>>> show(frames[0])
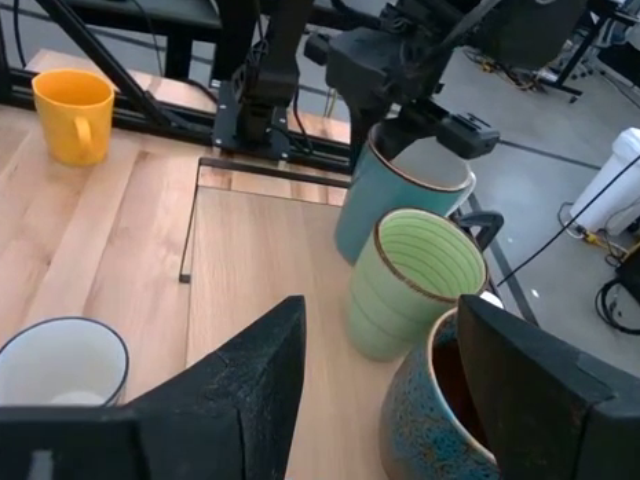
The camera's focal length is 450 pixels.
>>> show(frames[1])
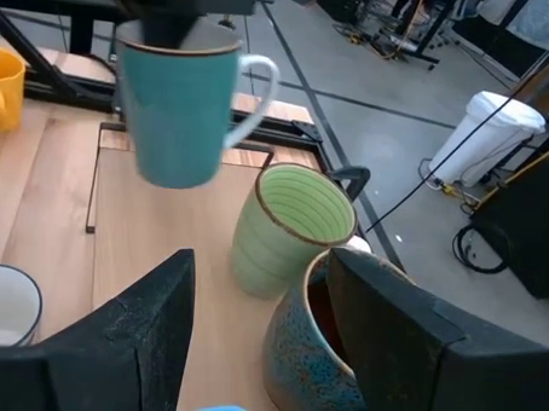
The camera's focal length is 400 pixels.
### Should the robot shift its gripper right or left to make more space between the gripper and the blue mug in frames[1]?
right

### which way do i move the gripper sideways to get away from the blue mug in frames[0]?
left

